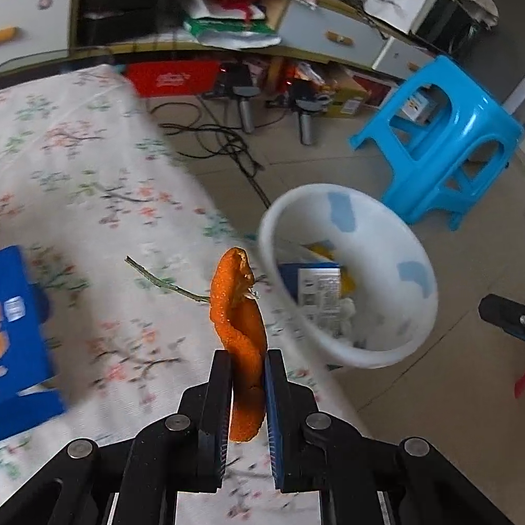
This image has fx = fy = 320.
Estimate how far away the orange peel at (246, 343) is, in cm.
11.4
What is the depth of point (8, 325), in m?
0.133
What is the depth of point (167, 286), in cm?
19.5
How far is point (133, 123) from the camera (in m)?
0.256
